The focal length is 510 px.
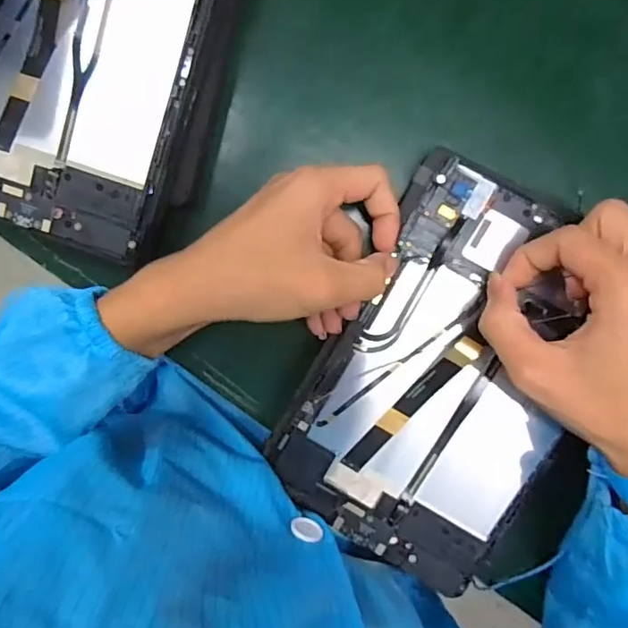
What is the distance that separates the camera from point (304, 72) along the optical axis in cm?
34.3

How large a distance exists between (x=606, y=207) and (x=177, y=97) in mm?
246

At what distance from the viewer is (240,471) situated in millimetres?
316

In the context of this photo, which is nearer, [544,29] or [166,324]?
[166,324]

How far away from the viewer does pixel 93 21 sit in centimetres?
28.7

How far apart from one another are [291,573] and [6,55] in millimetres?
340

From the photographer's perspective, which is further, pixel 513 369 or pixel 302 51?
pixel 302 51

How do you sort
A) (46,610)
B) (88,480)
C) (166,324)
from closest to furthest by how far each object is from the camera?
(46,610) < (88,480) < (166,324)

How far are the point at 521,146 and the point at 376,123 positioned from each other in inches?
3.71

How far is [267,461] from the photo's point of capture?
1.103 feet

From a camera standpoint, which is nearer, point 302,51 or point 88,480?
point 88,480

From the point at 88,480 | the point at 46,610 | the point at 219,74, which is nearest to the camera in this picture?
the point at 46,610

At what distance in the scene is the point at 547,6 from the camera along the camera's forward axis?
33.1 centimetres

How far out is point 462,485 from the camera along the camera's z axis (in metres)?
0.546

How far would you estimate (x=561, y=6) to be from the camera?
331 millimetres

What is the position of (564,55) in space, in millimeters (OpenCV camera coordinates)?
(152, -161, 336)

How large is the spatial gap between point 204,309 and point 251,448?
11.1 cm

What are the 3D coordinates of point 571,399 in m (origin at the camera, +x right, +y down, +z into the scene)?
(0.127, 0.043, 0.278)

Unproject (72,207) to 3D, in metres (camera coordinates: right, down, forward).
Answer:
(-0.153, -0.067, 0.306)

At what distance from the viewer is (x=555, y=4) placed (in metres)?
0.331

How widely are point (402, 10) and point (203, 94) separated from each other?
14.1 centimetres

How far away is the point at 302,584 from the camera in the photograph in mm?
252

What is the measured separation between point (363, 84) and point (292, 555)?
0.297 m
